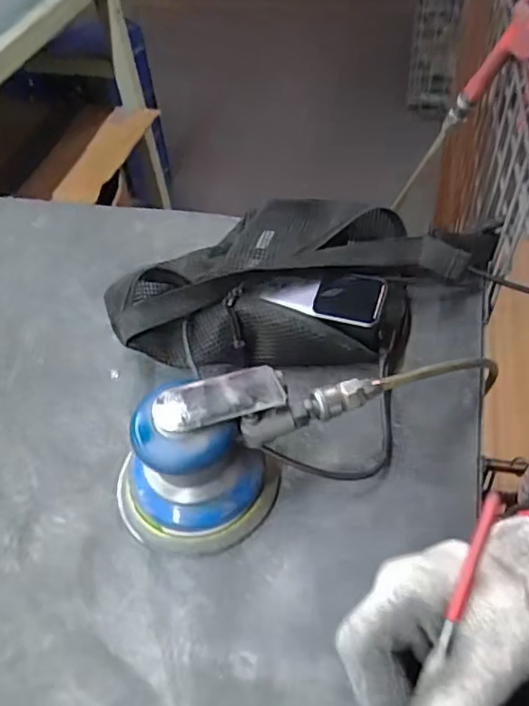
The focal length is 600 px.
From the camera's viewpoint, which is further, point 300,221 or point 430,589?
point 300,221

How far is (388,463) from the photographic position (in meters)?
0.452

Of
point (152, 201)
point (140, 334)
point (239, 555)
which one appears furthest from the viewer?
point (152, 201)

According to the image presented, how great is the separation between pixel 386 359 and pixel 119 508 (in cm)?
24.3

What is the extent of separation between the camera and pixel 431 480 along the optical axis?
0.445 metres

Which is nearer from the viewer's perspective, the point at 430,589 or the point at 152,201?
the point at 430,589

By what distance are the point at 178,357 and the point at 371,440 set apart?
6.91 inches

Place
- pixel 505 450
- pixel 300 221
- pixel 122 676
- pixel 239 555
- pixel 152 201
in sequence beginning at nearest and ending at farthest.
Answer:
pixel 122 676 < pixel 239 555 < pixel 300 221 < pixel 505 450 < pixel 152 201

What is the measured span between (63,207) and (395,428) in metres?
0.460

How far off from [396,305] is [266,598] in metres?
0.284

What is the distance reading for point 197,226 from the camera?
2.162 feet

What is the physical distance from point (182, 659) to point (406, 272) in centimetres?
36.6

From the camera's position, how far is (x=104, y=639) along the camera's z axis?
1.283ft

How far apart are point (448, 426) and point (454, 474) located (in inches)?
1.73

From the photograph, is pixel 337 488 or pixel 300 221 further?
pixel 300 221

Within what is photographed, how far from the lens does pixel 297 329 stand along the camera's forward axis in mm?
500

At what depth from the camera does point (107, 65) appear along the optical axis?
1.487 meters

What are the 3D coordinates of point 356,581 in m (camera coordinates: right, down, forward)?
(0.061, 0.152, 0.400)

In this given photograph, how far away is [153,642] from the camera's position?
38.7cm

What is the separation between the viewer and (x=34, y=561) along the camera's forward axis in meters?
0.430

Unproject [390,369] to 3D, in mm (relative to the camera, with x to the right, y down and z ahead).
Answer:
(109, 14, 515)

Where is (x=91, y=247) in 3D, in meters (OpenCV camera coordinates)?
(-0.187, -0.114, 0.655)

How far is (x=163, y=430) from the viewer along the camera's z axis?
0.384 meters
